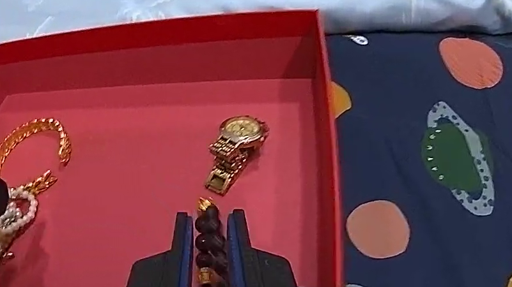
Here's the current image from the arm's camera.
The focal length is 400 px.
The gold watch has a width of 0.02 meters.
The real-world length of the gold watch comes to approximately 0.04 meters.
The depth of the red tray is 0.23 meters.
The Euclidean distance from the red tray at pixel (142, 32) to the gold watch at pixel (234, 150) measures 0.09 meters.
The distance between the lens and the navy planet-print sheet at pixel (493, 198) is 0.16 meters.
